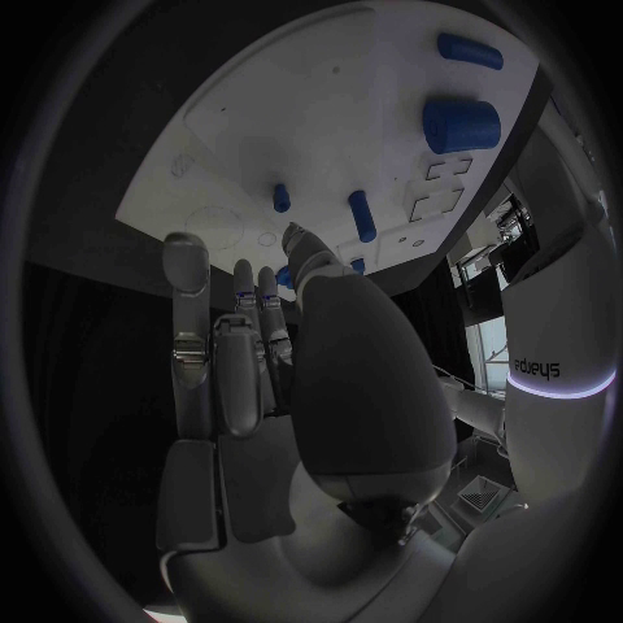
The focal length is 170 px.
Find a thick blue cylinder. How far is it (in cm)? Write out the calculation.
Pixel: (357, 201)
Edge pixels: (355, 193), (369, 240)
Size in the image = sqrt((369 - 355)**2 + (240 - 193)**2) = 49 px
Physical size ~ 3.8 cm
Distance = focal length * physical size / size in the image = 170 * 3.8 / 49 = 13.2 cm
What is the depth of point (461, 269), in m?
1.094
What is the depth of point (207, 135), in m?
0.070
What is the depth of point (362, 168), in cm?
11.7
